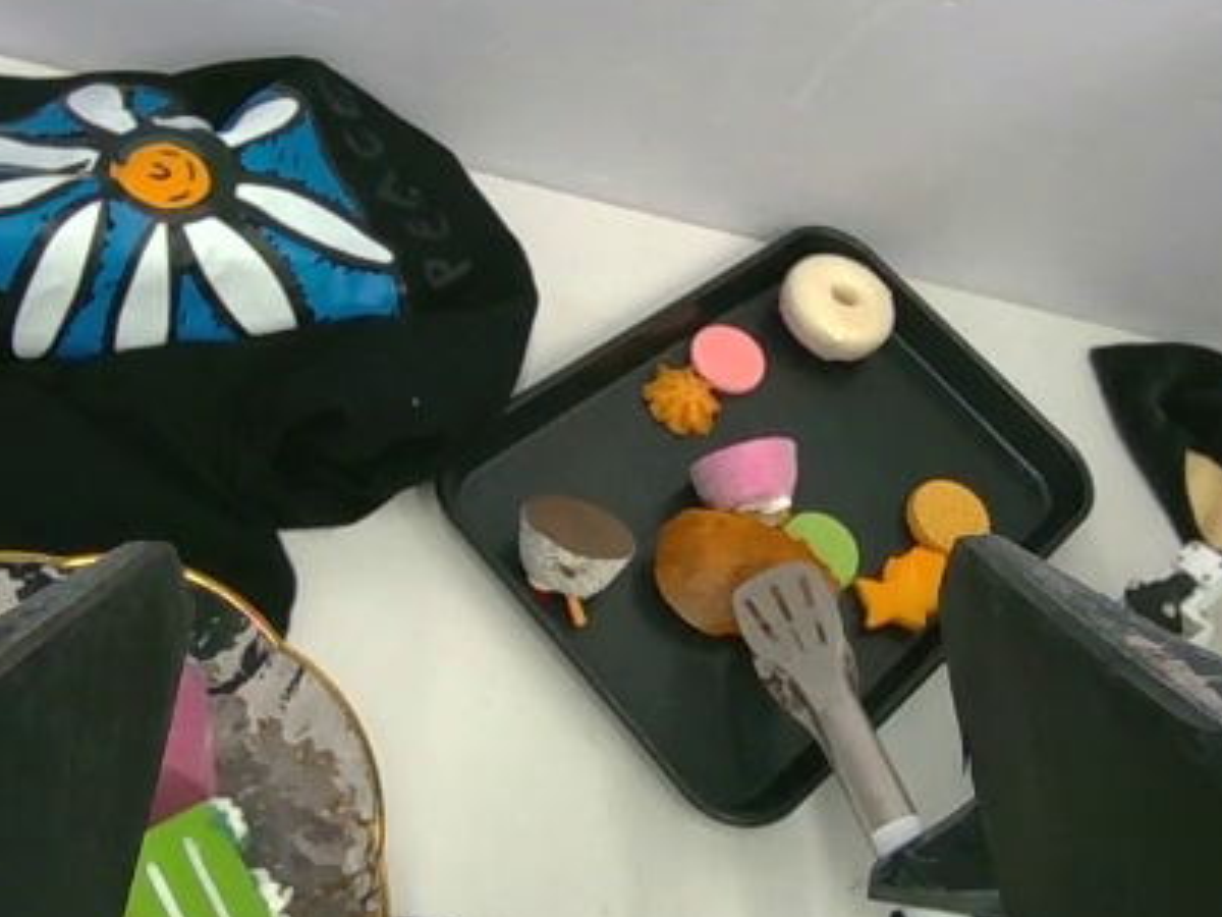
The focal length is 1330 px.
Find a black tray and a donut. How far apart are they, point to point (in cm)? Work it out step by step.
Black tray: pixel (896, 420), depth ≈ 77.7 cm
Donut: pixel (832, 304), depth ≈ 76.5 cm
Difference in the image plane ≈ 7.8 cm
Depth difference = 77.7 - 76.5 = 1.2 cm
Total distance = √(difference in the image plane² + depth difference²) = √(7.8² + 1.2²) = 7.9 cm
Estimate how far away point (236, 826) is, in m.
0.30
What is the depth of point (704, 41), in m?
0.70
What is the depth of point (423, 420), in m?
0.59
